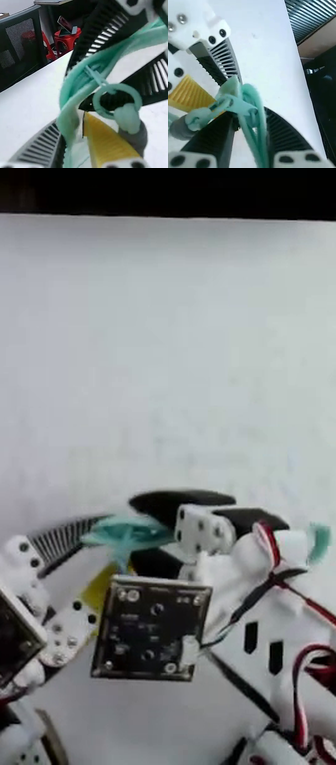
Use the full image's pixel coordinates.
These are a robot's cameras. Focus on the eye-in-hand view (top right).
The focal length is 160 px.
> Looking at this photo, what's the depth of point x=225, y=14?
393 millimetres
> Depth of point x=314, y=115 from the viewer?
501 millimetres
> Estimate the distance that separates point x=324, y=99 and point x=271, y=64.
327 millimetres
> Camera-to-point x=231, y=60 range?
176 millimetres
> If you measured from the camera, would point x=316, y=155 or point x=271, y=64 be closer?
Point x=316, y=155
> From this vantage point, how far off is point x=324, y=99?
634 millimetres
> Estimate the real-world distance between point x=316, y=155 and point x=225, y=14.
389 millimetres
